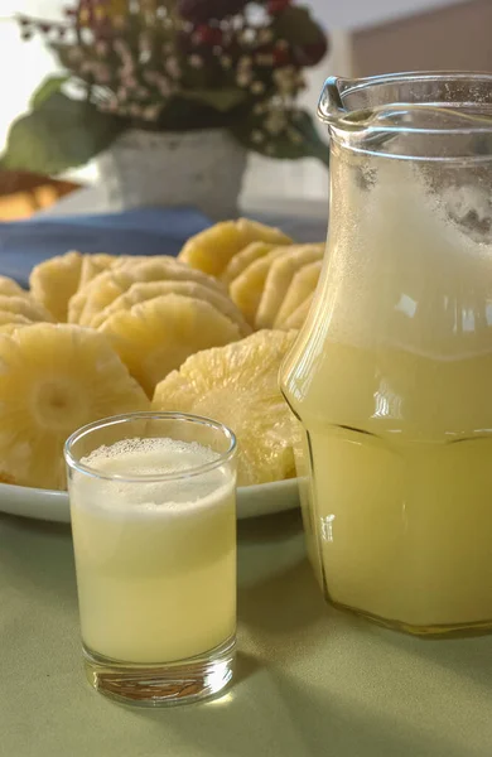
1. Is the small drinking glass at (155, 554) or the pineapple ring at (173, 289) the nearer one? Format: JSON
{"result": "small drinking glass"}
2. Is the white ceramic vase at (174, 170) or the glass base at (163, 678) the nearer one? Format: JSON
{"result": "glass base"}
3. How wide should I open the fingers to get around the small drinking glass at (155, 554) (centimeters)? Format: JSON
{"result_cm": 6.0}
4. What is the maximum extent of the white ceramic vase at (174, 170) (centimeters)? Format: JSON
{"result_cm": 11.7}
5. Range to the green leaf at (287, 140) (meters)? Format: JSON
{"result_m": 1.183}
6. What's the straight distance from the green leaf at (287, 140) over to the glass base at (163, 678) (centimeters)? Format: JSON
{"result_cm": 69.8}
